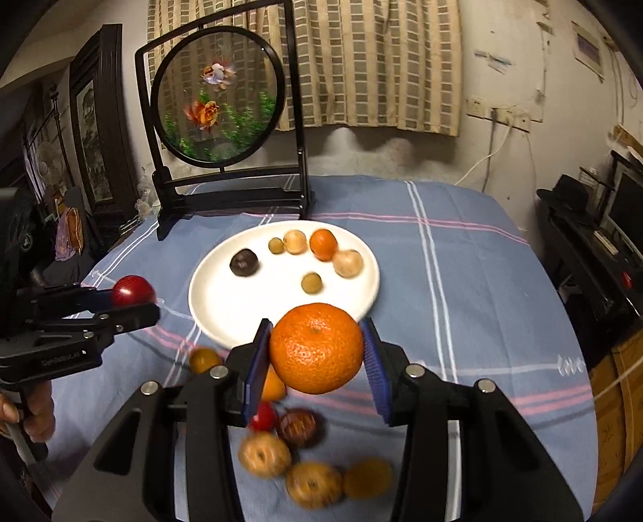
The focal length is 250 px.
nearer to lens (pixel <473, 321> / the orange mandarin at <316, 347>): the orange mandarin at <316, 347>
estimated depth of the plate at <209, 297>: 32.0 cm
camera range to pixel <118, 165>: 107.1 cm
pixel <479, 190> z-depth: 91.4 cm
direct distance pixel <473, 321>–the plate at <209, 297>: 35.0 cm
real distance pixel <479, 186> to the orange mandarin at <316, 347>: 114.8 cm
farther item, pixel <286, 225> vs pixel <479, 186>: pixel <479, 186>
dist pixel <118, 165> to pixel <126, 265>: 123.5 cm
